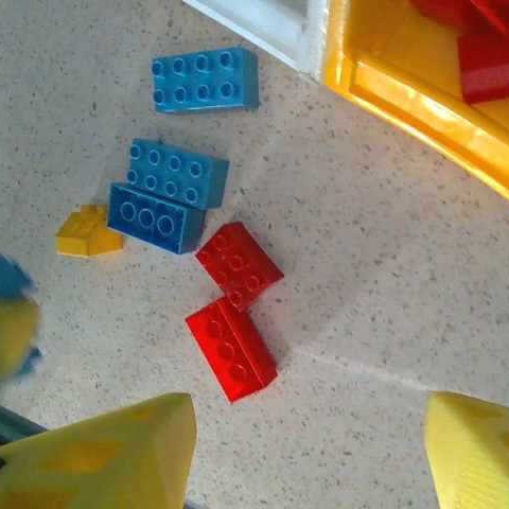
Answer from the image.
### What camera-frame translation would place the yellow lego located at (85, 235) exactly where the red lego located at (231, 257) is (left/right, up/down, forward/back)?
Right by 10.8 cm, down by 1.5 cm, back by 3.4 cm.

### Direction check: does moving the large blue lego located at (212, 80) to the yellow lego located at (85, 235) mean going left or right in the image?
Left.

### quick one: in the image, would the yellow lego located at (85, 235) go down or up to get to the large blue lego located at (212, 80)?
Up.

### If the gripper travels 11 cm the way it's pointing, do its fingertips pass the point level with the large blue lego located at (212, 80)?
No.

